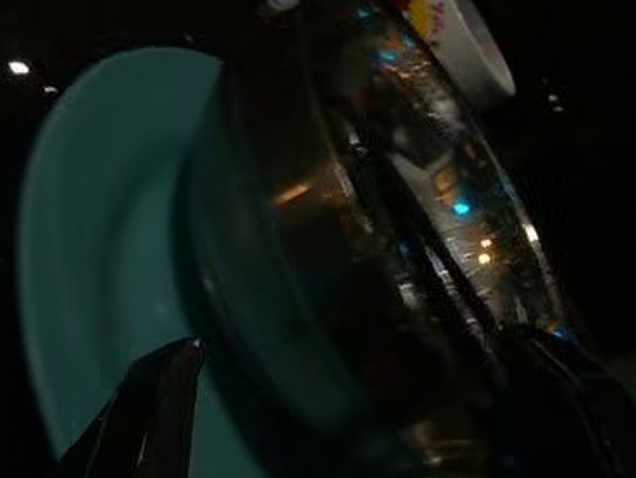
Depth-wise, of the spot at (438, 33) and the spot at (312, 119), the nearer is the spot at (312, 119).
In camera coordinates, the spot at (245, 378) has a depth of 18.8 cm.
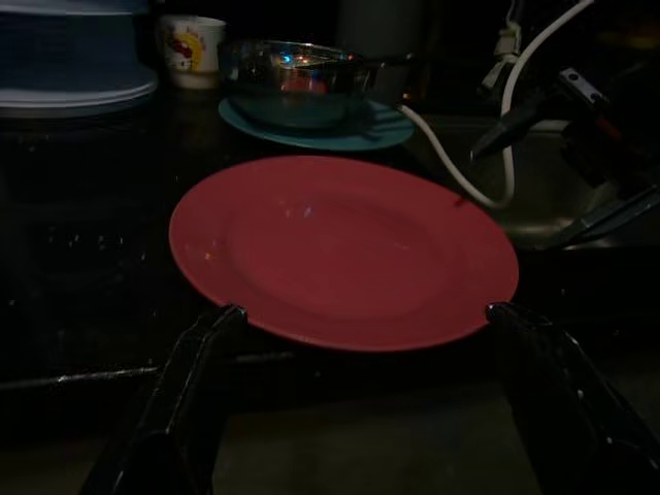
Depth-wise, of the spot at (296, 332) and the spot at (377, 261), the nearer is the spot at (296, 332).
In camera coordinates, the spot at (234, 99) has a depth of 44.1 cm.
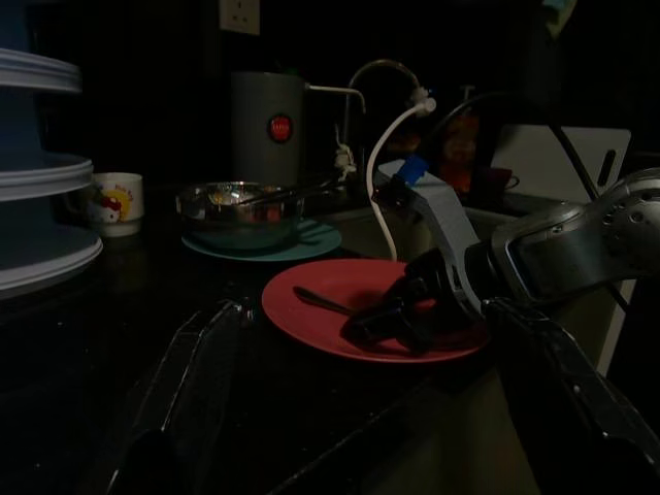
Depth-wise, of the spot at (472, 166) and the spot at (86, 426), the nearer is the spot at (86, 426).
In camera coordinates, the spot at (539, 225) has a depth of 27.5 cm.
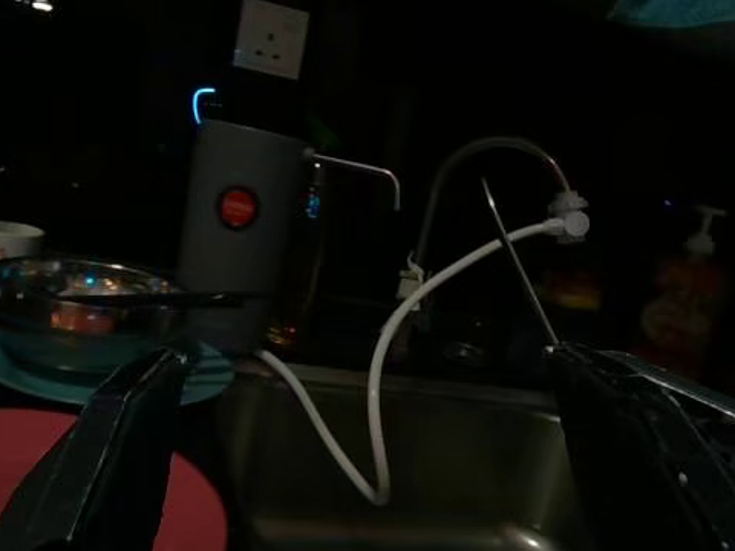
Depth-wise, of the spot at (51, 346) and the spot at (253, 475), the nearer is the spot at (51, 346).
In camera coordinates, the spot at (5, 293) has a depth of 46.7 cm.
